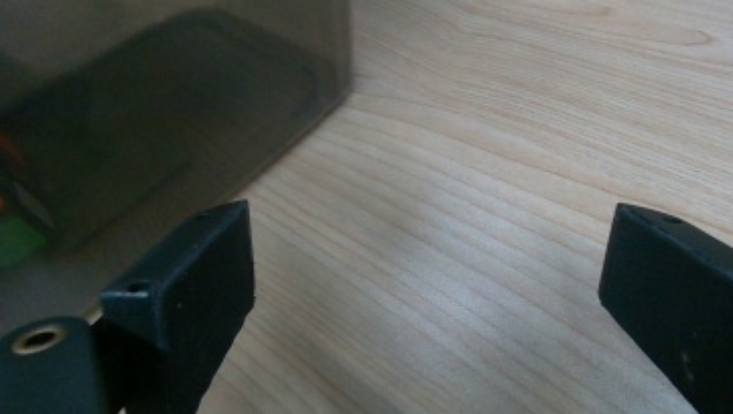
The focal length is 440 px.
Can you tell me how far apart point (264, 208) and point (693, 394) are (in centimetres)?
12.4

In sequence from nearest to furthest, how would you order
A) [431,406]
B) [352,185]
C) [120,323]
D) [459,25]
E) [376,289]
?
[120,323], [431,406], [376,289], [352,185], [459,25]

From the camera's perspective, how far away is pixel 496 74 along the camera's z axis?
0.585 feet

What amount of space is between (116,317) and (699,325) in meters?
0.090

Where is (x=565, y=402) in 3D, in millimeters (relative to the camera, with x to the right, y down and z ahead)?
(49, 48, 105)

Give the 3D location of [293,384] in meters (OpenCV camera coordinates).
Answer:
(-0.019, 0.046, 0.116)

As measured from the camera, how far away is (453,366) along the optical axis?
11.4 cm

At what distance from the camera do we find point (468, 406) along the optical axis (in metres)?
0.107

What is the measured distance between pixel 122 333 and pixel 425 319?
0.078m

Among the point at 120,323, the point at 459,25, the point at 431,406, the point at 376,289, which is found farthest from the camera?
the point at 459,25

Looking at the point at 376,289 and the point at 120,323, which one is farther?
the point at 376,289

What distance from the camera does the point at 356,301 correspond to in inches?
5.02

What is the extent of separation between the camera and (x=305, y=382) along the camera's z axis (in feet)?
0.380

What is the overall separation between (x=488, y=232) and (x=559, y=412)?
0.053 m

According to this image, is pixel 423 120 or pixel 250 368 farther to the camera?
pixel 423 120

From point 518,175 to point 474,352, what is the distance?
2.48 inches

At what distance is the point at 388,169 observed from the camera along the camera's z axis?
15.5 cm

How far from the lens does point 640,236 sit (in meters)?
0.082

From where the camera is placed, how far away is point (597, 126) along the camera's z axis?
0.155 metres

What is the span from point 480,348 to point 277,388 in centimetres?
5.4

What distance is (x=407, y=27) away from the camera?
0.205m

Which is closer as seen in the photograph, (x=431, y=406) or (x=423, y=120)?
(x=431, y=406)

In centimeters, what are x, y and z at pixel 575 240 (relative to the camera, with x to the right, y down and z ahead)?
(6.3, 1.0, 13.0)
